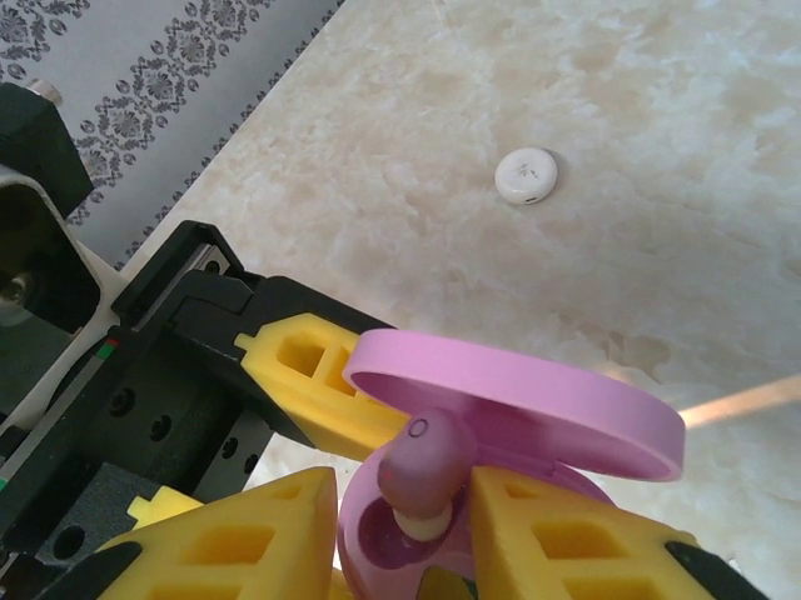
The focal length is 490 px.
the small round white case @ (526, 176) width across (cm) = 4.9
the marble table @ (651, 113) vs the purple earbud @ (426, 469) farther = marble table
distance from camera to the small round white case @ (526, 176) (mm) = 391
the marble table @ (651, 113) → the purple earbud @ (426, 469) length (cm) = 41.0
